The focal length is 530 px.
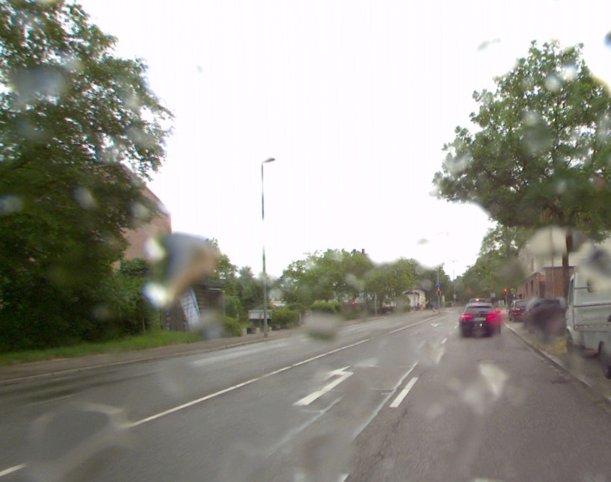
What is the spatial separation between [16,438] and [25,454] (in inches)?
43.1

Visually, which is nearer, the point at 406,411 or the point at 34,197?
the point at 406,411

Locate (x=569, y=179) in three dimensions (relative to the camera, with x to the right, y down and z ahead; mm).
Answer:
(7033, -1731, 13056)

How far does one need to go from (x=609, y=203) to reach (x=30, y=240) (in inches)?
720

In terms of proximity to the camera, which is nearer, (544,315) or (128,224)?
(544,315)

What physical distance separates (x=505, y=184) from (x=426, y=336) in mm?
8204

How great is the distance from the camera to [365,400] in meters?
7.99

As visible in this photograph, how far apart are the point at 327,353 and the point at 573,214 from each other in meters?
8.97

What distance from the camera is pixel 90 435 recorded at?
7290mm

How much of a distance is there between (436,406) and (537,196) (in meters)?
8.67

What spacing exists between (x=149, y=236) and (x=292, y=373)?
35398 mm

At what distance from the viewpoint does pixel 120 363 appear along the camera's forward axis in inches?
800

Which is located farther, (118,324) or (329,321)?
(329,321)

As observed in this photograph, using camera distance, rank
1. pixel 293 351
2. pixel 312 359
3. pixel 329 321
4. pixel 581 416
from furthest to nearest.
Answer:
pixel 329 321 > pixel 293 351 > pixel 312 359 > pixel 581 416

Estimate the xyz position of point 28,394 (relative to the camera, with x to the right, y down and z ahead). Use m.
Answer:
(-5.41, 3.24, 13.00)

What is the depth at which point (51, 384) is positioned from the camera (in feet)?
50.8

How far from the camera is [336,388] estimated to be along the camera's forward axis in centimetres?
953

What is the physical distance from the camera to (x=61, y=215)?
21.9 metres

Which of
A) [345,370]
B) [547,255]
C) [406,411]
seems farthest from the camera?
[547,255]

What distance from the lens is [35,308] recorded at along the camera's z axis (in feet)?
82.8

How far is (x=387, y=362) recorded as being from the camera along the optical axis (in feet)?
42.7

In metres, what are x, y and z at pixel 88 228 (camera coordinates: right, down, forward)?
(-7.15, -0.31, 22.30)

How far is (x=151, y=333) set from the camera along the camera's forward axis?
1213 inches
